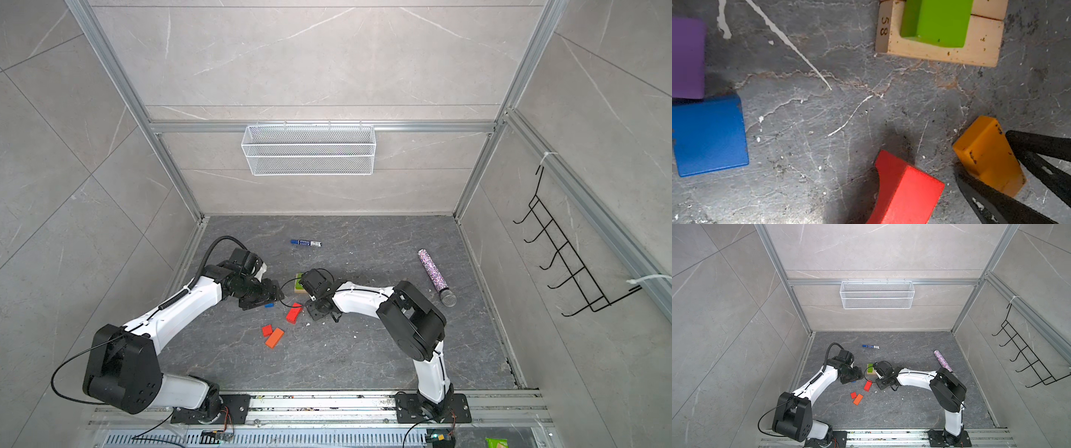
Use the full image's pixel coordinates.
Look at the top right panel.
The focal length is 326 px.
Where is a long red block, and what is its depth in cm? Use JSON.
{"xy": [895, 217], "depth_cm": 17.2}
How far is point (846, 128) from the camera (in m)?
0.18
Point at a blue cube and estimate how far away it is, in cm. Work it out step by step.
Location: (709, 136)
Endpoints: (702, 99), (712, 171)
Apparent size = sqrt((712 - 702)^2 + (171 - 99)^2) = 73 px
Physical size: about 3.0 cm
Distance from the camera = focal length * physical size / apparent size = 326 * 3.0 / 73 = 13.4 cm
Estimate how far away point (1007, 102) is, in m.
0.22
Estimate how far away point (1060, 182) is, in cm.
20.7
